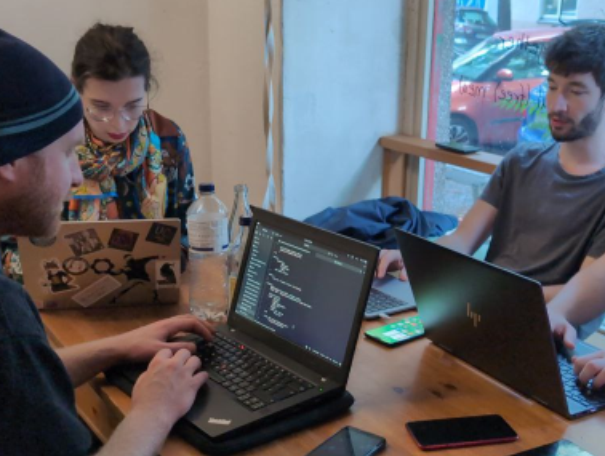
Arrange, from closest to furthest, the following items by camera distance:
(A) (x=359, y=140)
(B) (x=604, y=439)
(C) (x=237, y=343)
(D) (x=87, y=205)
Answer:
(B) (x=604, y=439) → (C) (x=237, y=343) → (D) (x=87, y=205) → (A) (x=359, y=140)

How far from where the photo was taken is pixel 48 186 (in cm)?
113

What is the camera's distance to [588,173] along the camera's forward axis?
2005 millimetres

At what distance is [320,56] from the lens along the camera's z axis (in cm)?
276

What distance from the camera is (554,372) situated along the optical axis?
1.16m

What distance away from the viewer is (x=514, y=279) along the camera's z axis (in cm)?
114

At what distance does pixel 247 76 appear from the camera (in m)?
2.85

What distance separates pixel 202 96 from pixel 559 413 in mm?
2262

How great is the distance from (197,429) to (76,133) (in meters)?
0.47

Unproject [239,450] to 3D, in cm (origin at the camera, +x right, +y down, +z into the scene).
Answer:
(-9, 31, 109)

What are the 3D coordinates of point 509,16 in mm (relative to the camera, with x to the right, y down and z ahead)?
(678, -690, 2553)

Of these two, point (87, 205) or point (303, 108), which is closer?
point (87, 205)

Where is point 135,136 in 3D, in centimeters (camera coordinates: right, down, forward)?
(-42, -23, 202)

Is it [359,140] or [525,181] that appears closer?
[525,181]

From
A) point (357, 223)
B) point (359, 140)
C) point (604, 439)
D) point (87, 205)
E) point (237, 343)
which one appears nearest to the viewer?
point (604, 439)

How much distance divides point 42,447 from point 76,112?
0.48 metres

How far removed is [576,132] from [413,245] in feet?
2.74

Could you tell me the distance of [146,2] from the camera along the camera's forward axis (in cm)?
297

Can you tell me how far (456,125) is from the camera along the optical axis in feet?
9.26

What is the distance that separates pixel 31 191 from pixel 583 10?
70.1 inches

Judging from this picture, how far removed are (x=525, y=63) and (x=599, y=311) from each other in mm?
991

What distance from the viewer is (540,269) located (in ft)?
6.74

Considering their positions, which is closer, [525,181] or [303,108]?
[525,181]
